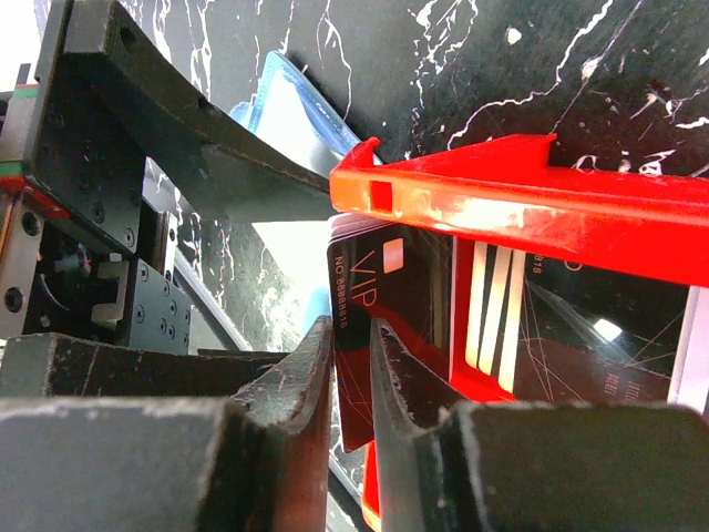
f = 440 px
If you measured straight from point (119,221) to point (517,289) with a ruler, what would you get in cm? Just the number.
13.7
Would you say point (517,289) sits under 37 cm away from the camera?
yes
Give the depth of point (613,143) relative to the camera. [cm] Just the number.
12.8
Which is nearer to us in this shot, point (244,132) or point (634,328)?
point (634,328)
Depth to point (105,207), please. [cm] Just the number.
13.0
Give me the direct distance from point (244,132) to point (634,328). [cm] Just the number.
14.8
